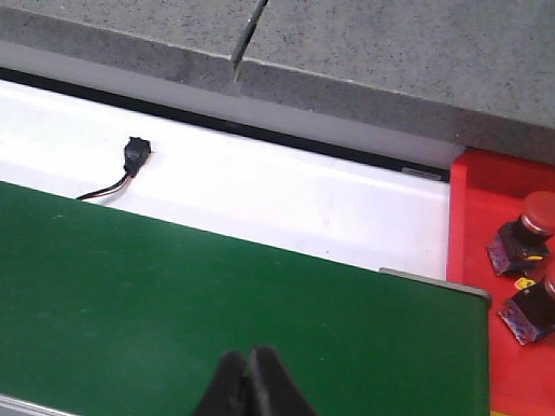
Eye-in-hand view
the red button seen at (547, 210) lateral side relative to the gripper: Right
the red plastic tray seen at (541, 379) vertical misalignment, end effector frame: Down by 15.9 cm
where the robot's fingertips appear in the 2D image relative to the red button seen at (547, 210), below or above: Below
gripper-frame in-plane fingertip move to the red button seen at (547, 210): Right by 22.3 cm; down by 4.2 cm
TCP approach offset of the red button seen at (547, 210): 27.8 cm
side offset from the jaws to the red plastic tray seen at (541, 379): Right by 21.7 cm
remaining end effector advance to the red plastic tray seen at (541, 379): 23.2 cm
